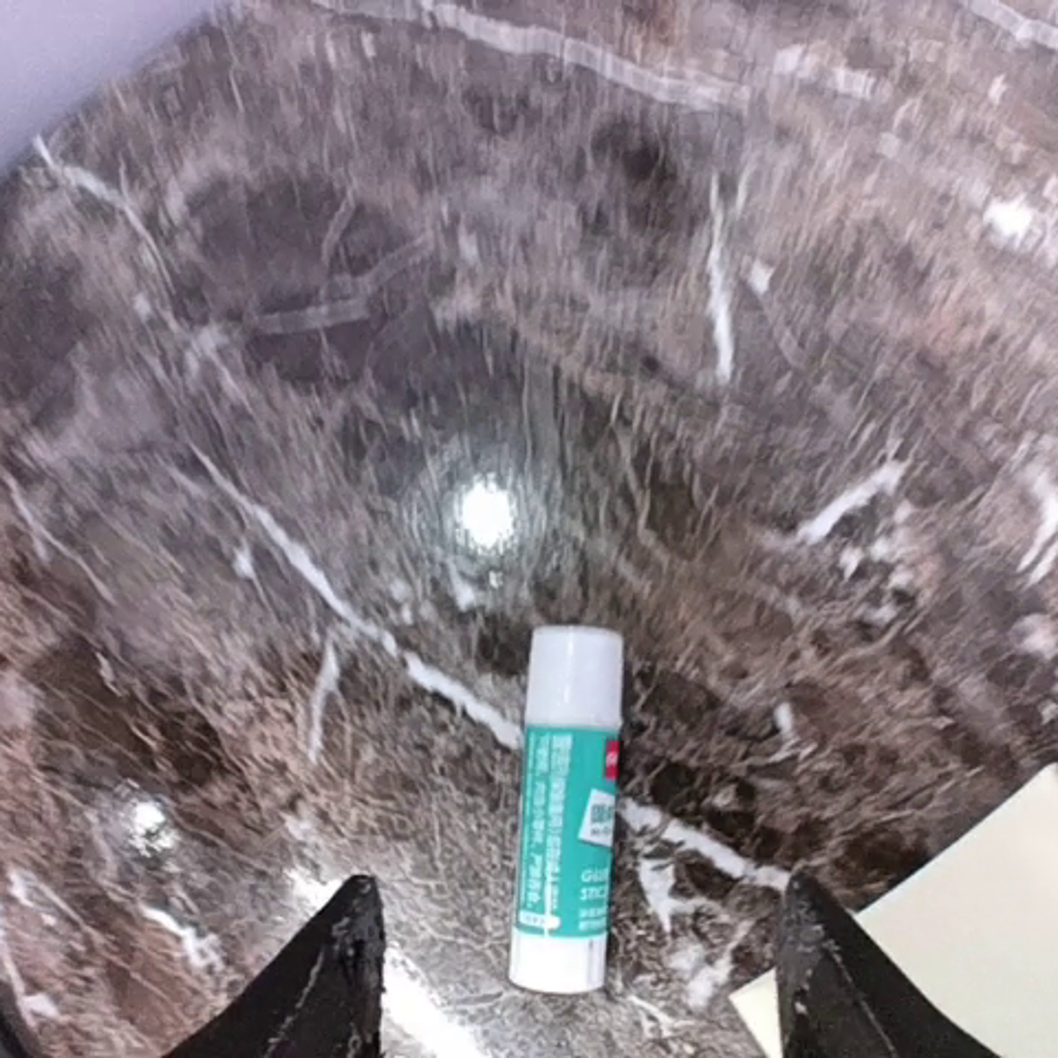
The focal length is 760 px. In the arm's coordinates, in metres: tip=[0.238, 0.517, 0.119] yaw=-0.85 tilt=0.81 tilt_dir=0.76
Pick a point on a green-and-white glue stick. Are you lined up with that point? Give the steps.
Green-and-white glue stick: pixel (563, 805)
Where the gripper would land if lowered straight down: (594, 868)
Gap right in the image ~ -0.007 m
Gap up in the image ~ 0.015 m
Image right, in the arm's axes = (cos(yaw), sin(yaw)) = (cos(-0.85), sin(-0.85)) = (0.660, -0.751)
Image up, in the arm's axes = (-sin(yaw), cos(yaw)) = (0.751, 0.660)
Move = gap right * image right + gap up * image up = -0.007 * (0.660, -0.751) + 0.015 * (0.751, 0.660) = (0.007, 0.015) m
Target = tip + move = (0.238, 0.517) + (0.007, 0.015) = (0.245, 0.532) m
Distance to move = sqrt(0.007**2 + 0.015**2) = 0.017 m
Lined up (within 0.02 m)? 0.017 < 0.02, so yes
